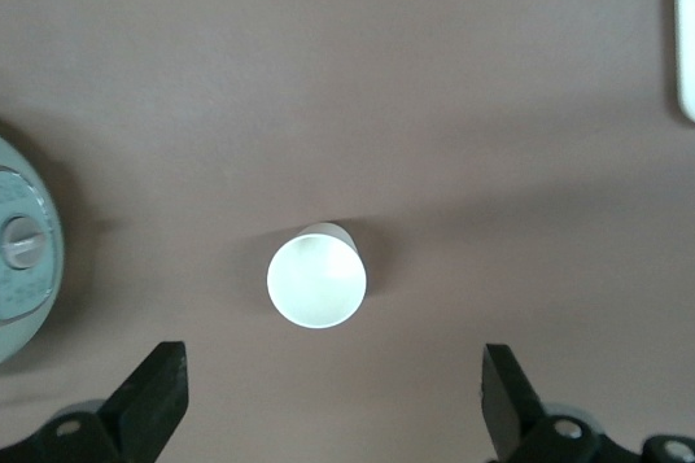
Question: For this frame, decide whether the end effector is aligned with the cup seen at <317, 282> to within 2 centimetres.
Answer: nope

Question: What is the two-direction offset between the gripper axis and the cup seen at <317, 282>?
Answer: 2.9 centimetres to the left and 3.8 centimetres down

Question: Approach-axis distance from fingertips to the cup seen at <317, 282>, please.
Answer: 22.9 centimetres

